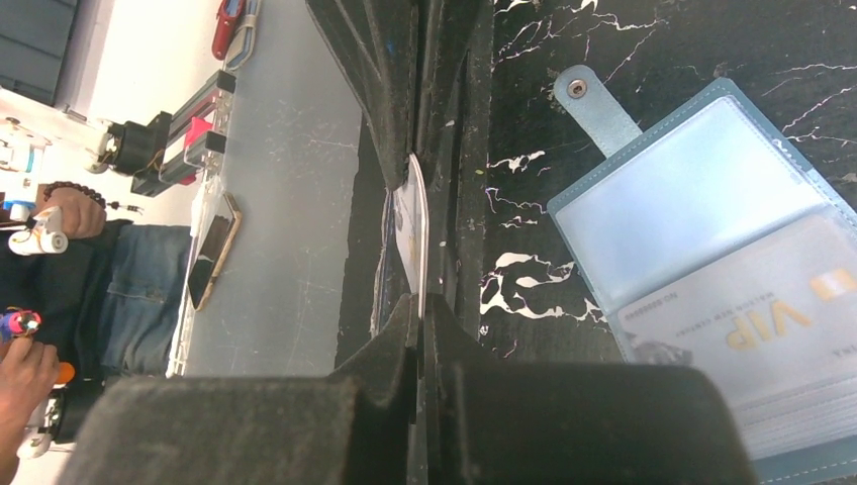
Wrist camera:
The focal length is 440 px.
Would lifting the card holder at (706, 224) straight up in the picture leave it on the right side of the image?

yes

Would the card holder at (706, 224) appear on the left or right if this photo were shown mirrored?

left

